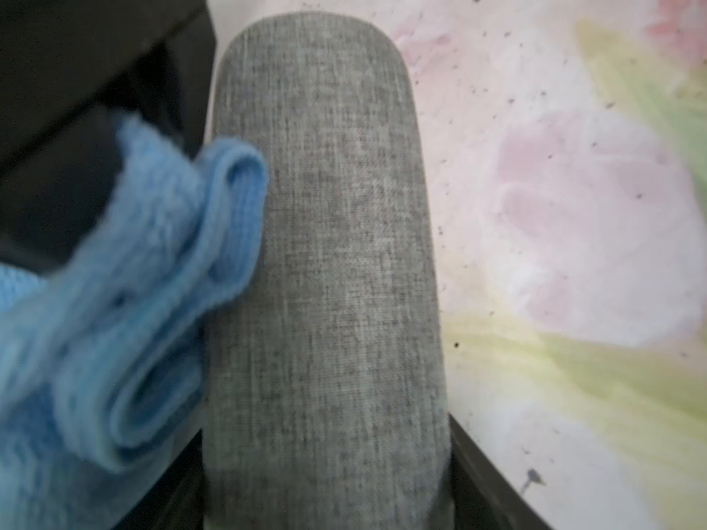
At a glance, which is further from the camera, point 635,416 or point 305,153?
point 635,416

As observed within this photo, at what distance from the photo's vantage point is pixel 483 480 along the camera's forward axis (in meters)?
0.07

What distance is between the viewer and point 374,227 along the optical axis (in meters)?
0.07

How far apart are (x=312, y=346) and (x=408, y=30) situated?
120 mm

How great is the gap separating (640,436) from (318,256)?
0.11 meters

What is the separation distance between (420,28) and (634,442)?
5.91 inches

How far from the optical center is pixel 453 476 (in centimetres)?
8.3

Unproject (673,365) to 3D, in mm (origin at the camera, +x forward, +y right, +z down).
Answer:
(99, 96, 29)

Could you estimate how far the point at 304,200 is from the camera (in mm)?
67

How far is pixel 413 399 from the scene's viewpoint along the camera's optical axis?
0.07 m

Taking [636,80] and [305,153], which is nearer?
[305,153]

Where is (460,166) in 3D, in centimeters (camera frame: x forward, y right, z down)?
(11.0, 3.8, -3.3)

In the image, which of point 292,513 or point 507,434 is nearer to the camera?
point 292,513

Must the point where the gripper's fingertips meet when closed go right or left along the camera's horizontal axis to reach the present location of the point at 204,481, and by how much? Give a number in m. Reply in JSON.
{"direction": "left", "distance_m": 0.027}

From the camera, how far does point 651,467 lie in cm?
9.6

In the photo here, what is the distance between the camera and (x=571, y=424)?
0.325 ft

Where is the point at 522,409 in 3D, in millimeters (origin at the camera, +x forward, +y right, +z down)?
(100, 53, 43)

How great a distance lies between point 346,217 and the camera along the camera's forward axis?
6.9cm

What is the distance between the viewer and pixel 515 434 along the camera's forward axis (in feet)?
0.33

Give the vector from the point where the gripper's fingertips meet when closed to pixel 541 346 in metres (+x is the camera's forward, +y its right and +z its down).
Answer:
(0.006, 0.068, -0.024)

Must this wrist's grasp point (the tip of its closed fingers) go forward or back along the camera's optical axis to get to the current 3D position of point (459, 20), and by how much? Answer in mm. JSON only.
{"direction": "forward", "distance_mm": 20}

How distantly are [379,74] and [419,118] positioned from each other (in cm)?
4.0

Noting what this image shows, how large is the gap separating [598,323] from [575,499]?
5.1 cm

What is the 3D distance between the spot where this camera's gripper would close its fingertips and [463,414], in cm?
4.4

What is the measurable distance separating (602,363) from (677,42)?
0.10 meters
